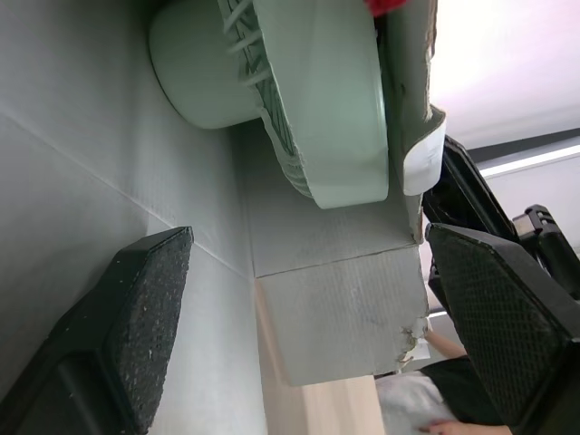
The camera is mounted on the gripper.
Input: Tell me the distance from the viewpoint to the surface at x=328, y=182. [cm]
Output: 10.3 centimetres
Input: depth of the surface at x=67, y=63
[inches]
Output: 3.3 inches
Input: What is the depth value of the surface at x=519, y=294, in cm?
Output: 6.4 centimetres
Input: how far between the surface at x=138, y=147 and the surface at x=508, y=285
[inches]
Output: 3.9 inches
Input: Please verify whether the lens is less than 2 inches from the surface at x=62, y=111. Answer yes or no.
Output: no
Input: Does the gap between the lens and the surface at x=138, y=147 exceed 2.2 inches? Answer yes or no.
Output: yes
